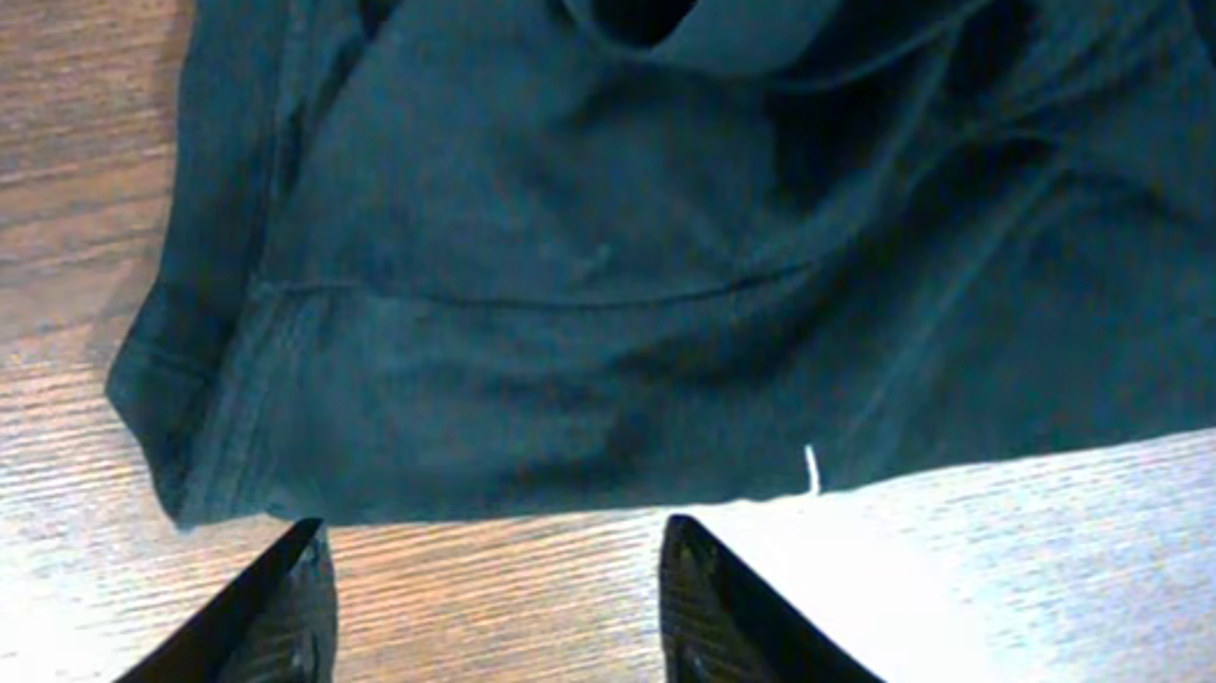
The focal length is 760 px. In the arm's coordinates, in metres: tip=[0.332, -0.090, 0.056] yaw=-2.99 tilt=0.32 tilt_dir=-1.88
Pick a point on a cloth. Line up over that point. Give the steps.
Cloth: at (709, 170)
Going straight down, the gripper lands at: (453, 396)
Gap right in the image ~ 0.055 m
Gap up in the image ~ 0.048 m
Image right, in the arm's axes = (cos(yaw), sin(yaw)) = (cos(-2.99), sin(-2.99)) = (-0.989, -0.151)
Image up, in the arm's axes = (-sin(yaw), cos(yaw)) = (0.151, -0.989)
Move = gap right * image right + gap up * image up = 0.055 * (-0.989, -0.151) + 0.048 * (0.151, -0.989) = (-0.047, -0.056) m
New position = tip + move = (0.332, -0.090) + (-0.047, -0.056) = (0.285, -0.146) m
Distance to move = sqrt((-0.047)**2 + (-0.056)**2) = 0.073 m
Lined up before the move (within 0.02 m)? 0.073 >= 0.02, so no
